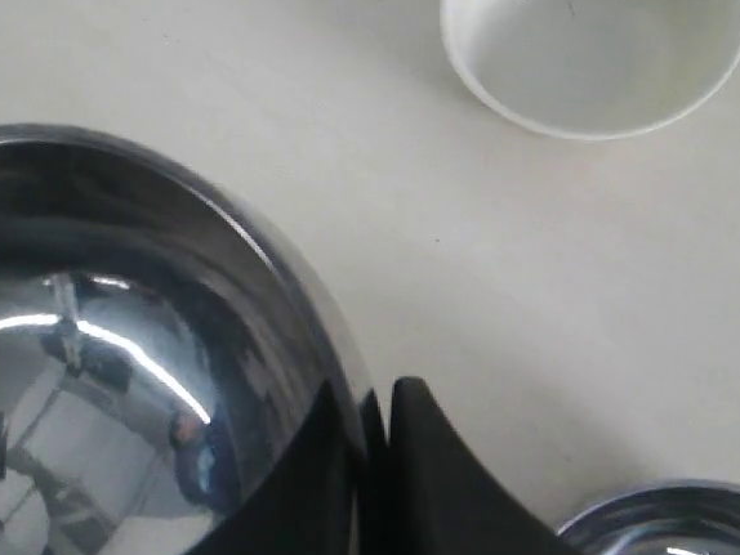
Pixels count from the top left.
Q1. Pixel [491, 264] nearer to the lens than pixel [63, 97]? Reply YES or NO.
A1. YES

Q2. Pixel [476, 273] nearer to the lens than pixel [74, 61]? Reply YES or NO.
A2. YES

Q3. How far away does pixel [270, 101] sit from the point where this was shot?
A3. Approx. 0.344 meters

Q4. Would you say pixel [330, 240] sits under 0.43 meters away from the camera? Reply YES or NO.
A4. YES

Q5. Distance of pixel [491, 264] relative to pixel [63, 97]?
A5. Approx. 0.259 meters

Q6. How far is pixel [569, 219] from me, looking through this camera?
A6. Approx. 0.305 meters

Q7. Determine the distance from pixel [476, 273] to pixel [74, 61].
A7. Approx. 0.262 meters

